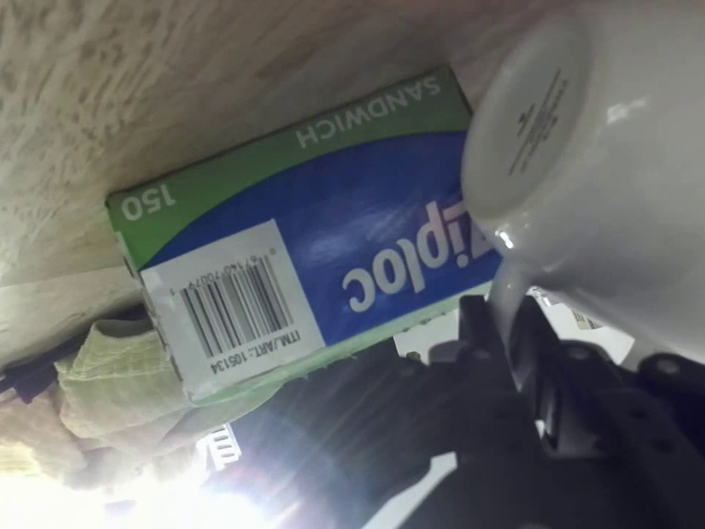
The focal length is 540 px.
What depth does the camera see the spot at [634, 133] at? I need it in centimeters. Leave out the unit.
11.1
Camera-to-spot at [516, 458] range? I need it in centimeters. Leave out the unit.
8.4
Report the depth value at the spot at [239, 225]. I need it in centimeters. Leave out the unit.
18.5
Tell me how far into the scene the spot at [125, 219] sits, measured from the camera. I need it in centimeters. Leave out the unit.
18.9
